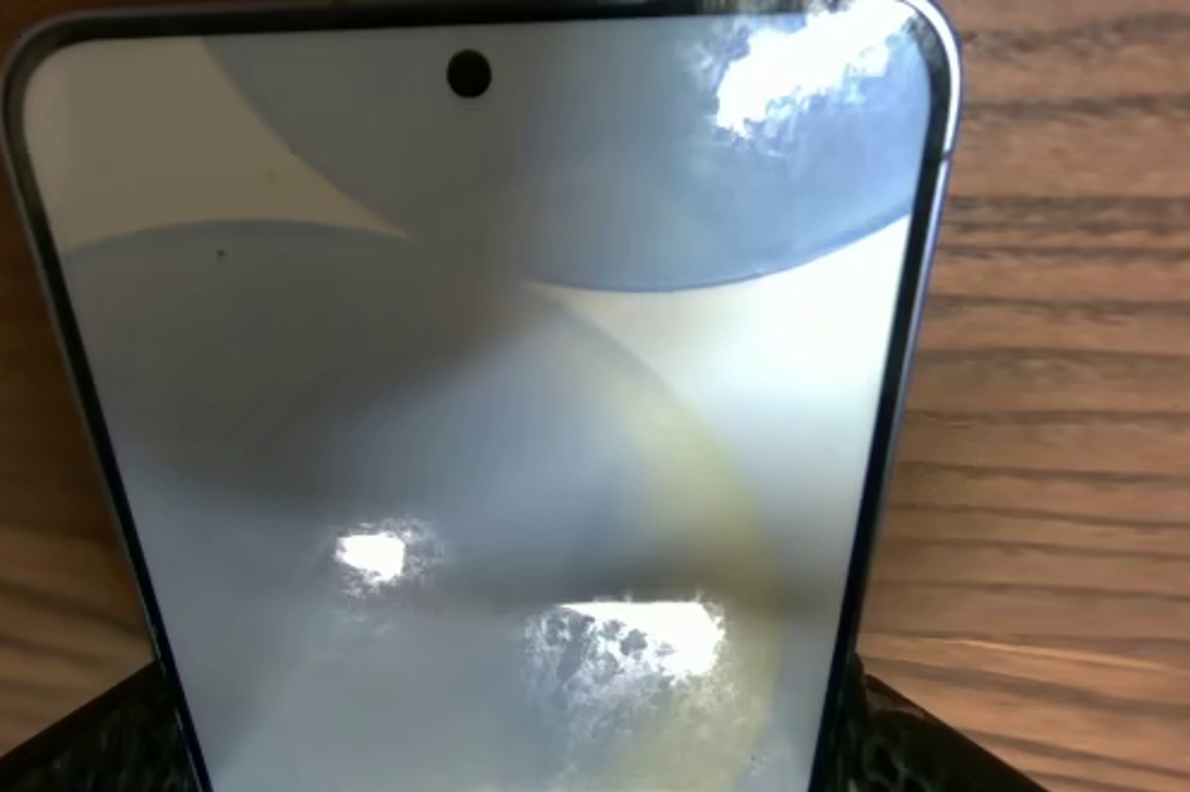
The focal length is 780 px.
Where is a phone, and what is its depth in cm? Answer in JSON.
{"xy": [485, 255], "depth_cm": 6.5}
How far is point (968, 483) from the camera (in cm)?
8.8
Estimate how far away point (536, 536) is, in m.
0.08
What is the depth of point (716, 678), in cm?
8.5
